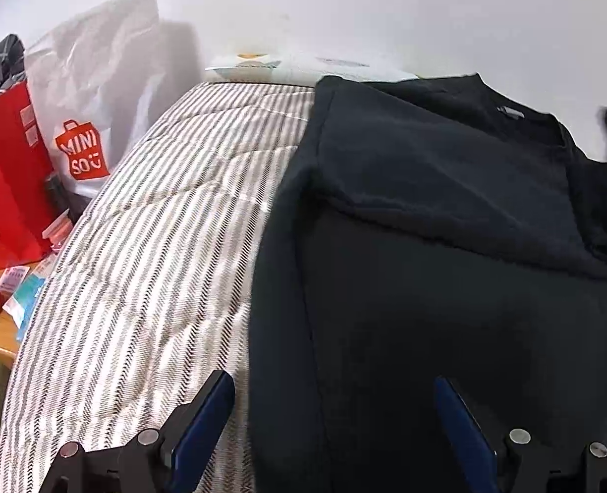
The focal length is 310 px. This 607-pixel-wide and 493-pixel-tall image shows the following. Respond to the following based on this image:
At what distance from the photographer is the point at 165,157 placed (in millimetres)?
233

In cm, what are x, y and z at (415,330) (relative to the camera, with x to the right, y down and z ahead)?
(5.3, 3.9, 13.2)

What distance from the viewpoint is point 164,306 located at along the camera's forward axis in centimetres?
14.0

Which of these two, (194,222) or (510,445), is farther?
(194,222)

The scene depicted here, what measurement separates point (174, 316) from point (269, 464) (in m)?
0.08

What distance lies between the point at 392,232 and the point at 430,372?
3.29 inches

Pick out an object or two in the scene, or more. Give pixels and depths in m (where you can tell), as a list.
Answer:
- striped bed [140,272]: 0.154 m
- black sweater [463,272]: 0.157 m
- white Miniso bag [91,98]

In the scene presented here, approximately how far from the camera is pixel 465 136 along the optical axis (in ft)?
0.86

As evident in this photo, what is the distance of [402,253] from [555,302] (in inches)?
4.46

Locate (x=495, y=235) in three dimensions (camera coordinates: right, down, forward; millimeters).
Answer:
(124, -11, 171)

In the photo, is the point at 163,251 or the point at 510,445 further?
the point at 163,251

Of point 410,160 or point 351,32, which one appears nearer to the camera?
point 410,160

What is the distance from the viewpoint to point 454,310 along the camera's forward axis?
0.458 feet

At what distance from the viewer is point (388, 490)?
0.09 metres

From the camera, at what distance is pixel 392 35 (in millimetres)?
341

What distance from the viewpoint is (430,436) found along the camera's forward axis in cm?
10.0

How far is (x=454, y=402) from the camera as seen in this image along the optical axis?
0.267 feet

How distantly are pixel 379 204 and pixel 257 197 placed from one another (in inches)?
3.19
